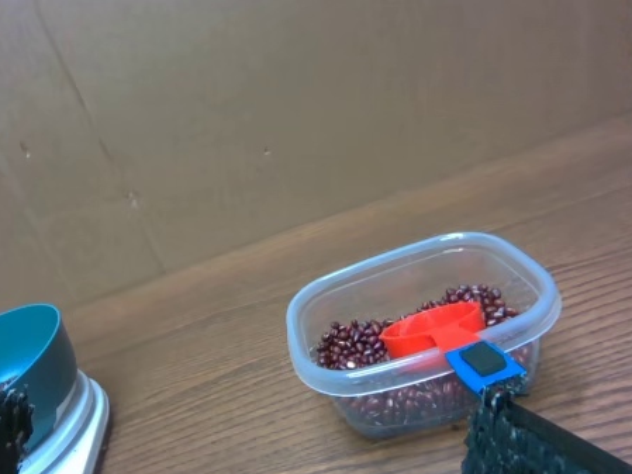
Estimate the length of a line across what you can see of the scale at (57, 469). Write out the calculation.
Physical size ≈ 4.3 cm
Edge pixels: (48, 436), (100, 457)
Apparent size = √((100 - 48)² + (457 - 436)²) = 56 px
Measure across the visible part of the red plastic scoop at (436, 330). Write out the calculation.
Physical size ≈ 6.2 cm
Edge pixels: (385, 345), (483, 317)
Apparent size = √((483 - 385)² + (345 - 317)²) = 102 px
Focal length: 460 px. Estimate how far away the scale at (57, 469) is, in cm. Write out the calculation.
Depth = focal length × physical size / apparent size = 460 × 4.3 / 56 = 35.3 cm
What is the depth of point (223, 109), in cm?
56.2
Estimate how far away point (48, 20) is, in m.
0.523
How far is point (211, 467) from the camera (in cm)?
32.2
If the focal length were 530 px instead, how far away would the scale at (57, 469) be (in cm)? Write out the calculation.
Depth = focal length × physical size / apparent size = 530 × 4.3 / 56 = 40.7 cm
